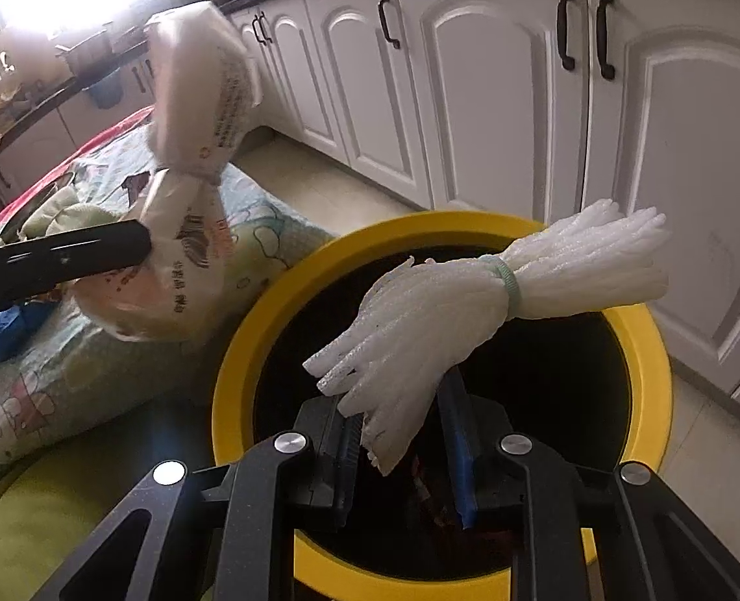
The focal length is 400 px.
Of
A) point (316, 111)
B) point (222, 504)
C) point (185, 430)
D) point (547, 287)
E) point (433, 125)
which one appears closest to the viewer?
point (222, 504)

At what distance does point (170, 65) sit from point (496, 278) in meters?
0.157

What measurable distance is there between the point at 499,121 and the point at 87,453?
0.725m

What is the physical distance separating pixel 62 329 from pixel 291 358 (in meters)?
0.193

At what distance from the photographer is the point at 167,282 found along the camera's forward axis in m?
0.149

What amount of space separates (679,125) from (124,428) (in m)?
0.659

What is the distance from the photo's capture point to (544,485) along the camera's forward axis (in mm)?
65

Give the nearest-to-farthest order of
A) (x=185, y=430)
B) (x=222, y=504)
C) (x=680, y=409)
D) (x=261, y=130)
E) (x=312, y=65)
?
(x=222, y=504) → (x=185, y=430) → (x=680, y=409) → (x=312, y=65) → (x=261, y=130)

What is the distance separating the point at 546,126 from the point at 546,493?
61.2 cm

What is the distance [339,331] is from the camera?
1.062 feet

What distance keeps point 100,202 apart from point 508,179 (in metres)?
0.673

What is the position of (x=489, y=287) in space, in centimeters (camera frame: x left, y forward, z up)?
(-3.6, 11.6, 0.4)

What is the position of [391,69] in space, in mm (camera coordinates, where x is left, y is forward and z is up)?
(-39, 763, 502)

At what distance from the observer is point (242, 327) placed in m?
0.271

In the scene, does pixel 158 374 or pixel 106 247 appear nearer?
pixel 106 247

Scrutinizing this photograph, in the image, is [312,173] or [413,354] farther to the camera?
[312,173]

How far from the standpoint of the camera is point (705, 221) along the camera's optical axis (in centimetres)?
38.2

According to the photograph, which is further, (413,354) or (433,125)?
(433,125)

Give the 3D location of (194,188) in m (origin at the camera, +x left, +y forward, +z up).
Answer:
(0.083, 0.168, 0.050)

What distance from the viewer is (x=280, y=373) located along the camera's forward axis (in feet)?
0.910

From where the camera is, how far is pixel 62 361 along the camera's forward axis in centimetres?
22.2

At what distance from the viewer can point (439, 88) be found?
68.0cm

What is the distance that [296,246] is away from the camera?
299 mm
